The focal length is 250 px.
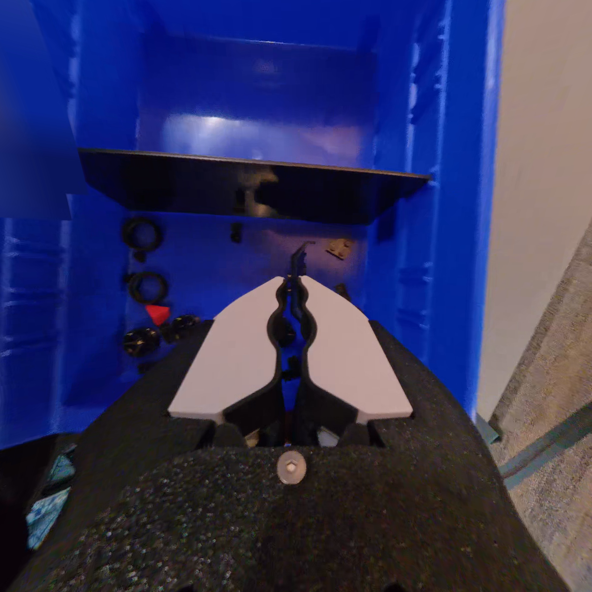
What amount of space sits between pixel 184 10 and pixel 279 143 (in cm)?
10.8

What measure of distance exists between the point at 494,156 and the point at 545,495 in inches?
57.63

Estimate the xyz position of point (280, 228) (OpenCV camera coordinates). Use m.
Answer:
(-0.012, -0.052, 0.193)

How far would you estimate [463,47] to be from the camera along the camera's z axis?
0.354ft

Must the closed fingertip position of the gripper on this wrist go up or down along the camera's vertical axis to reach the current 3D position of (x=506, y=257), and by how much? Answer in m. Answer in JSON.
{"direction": "up", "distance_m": 0.023}

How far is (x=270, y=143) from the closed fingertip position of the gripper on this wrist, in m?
0.120

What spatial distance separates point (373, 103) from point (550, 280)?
0.203m

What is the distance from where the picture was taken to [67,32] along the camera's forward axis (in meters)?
0.136

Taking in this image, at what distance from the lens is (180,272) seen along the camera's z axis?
192 millimetres

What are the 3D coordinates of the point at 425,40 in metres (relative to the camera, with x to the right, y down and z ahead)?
(0.071, -0.140, 0.136)

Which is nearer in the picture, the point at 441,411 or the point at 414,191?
the point at 441,411

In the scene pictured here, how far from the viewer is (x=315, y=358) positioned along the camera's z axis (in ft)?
0.259

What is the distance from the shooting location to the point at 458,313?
0.103m

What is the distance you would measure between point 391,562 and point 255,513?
2.3 centimetres

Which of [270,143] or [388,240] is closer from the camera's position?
[388,240]

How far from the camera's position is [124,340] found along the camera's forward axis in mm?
181

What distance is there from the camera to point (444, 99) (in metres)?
0.118

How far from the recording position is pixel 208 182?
0.139 m

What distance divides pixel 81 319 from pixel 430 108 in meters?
0.232

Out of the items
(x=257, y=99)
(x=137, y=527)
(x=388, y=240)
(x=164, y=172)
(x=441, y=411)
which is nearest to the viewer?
(x=137, y=527)

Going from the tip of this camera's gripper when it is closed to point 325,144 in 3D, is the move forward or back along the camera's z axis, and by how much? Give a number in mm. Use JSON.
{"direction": "forward", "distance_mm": 48}

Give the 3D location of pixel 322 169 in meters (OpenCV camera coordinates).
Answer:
(0.013, -0.060, 0.119)

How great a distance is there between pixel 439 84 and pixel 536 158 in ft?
0.492

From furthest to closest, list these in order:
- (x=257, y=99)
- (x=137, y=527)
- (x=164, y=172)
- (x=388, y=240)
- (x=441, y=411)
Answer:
(x=257, y=99) > (x=388, y=240) > (x=164, y=172) > (x=441, y=411) > (x=137, y=527)

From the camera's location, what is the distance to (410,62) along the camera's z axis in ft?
0.487

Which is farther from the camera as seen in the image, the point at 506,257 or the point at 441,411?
the point at 506,257

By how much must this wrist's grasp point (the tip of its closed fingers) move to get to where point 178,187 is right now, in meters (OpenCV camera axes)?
(-0.068, -0.055, 0.002)
